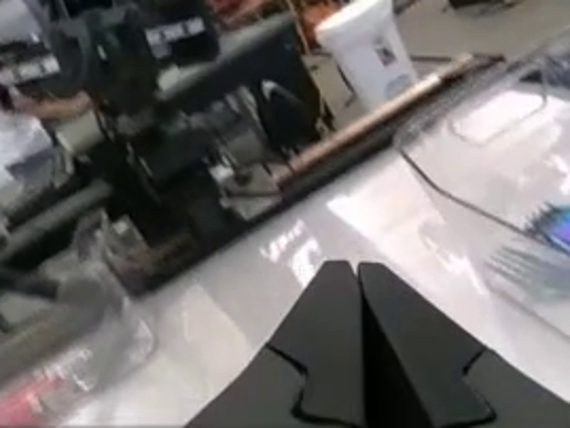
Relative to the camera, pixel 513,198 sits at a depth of 506 mm.
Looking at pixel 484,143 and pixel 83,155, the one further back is pixel 83,155.
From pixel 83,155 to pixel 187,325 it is 637 mm.
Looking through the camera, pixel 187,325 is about 600 mm away.
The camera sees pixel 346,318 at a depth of 84 mm.
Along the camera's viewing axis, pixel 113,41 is 558 mm out.
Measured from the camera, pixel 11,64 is 562 mm away.
